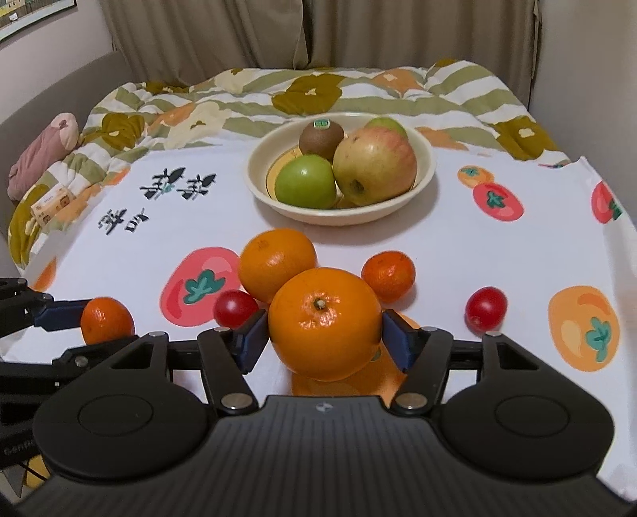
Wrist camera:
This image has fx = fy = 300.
[request] Is the large apple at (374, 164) wider than 20 centimeters across?
[reply] No.
[request] Can you tell whether the big orange at (326, 316) is farther from the camera or closer to it than the large apple?
[reply] closer
[request] Which direction on screen, down or up, brings the cream bowl at (279, 142) to the big orange at (326, 316)?
[reply] down
[request] Is the big orange at (326, 316) less wide than 2 centimeters?
[reply] No.
[request] The big orange at (326, 316) doesn't move, so does the cream bowl at (279, 142) have to travel farther from the camera or closer to the camera to get to it?
[reply] closer
[request] Vertical direction only, in the image: which way is the kiwi from the big orange at (326, 316), up or down?
[reply] up
[request] Relative to the camera, is the big orange at (326, 316) closer or farther than the kiwi?
[reply] closer
